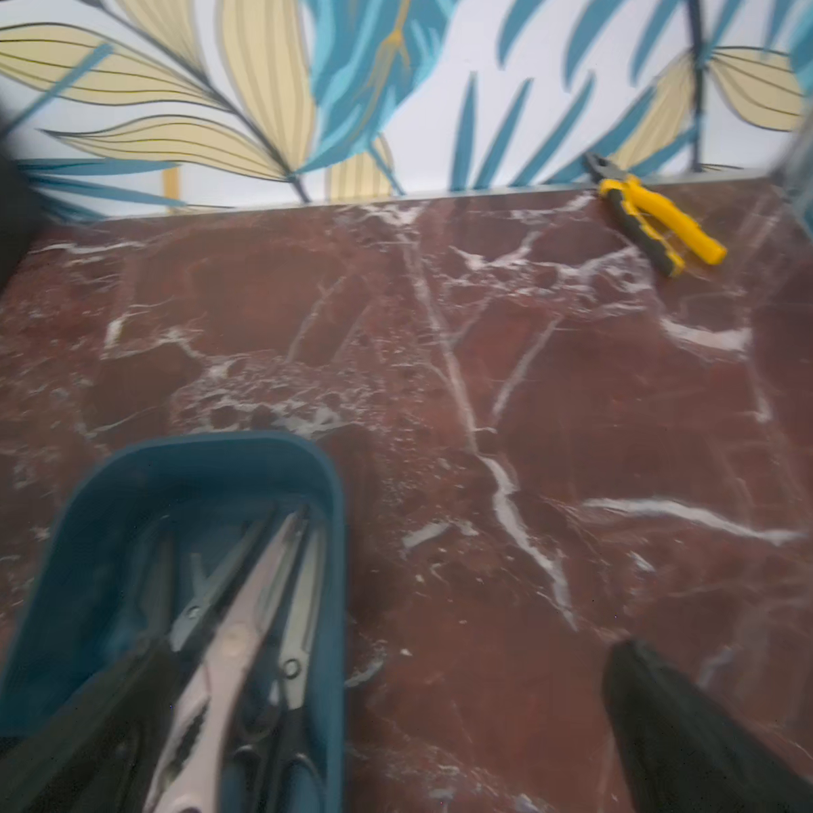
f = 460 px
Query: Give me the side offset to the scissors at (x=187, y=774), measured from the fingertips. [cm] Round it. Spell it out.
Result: Left nine centimetres.
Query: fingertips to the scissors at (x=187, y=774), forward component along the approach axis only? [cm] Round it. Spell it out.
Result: Six centimetres.
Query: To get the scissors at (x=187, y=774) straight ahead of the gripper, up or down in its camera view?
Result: Down.
